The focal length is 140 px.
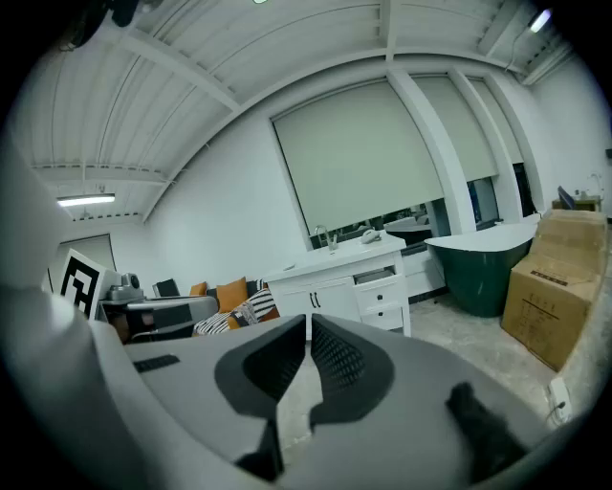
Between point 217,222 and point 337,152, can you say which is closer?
point 337,152

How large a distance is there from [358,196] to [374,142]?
0.65 m

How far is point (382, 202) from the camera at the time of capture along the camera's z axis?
4.566 feet

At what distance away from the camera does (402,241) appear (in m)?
0.77

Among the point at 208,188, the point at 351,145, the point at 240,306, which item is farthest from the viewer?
the point at 208,188

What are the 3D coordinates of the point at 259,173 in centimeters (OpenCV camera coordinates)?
(-56.4, -82.0, 153.4)

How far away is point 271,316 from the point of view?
1427 mm

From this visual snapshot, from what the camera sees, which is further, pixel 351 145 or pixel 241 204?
pixel 241 204

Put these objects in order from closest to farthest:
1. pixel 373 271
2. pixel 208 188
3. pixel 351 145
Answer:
pixel 373 271 → pixel 351 145 → pixel 208 188

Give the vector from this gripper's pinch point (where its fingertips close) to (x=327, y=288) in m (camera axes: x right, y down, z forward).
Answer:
(0.143, 0.260, 0.883)

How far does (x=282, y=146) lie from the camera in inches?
62.78

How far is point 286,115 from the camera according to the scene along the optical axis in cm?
150.8

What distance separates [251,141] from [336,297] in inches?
77.65

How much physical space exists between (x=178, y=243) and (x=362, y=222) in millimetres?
3205

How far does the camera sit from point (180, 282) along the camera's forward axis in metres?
2.43

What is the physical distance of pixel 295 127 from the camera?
150.6cm

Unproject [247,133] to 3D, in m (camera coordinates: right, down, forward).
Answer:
(-0.788, -1.432, 1.516)

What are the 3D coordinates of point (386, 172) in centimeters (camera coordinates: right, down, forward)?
(82.8, -75.4, 132.3)

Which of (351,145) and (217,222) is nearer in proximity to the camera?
(351,145)

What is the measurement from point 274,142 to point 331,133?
2.197 ft

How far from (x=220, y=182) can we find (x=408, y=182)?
2319 mm

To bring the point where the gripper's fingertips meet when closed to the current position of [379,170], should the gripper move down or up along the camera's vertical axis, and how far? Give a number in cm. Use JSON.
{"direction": "up", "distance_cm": 83.0}

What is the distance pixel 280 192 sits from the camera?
1.49 metres

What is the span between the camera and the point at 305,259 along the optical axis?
4.073 ft

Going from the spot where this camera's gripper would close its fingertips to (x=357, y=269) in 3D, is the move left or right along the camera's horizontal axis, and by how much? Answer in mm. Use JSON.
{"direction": "right", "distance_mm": 328}

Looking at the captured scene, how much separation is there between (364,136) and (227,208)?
74.28 inches

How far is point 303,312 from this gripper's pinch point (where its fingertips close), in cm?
108.4
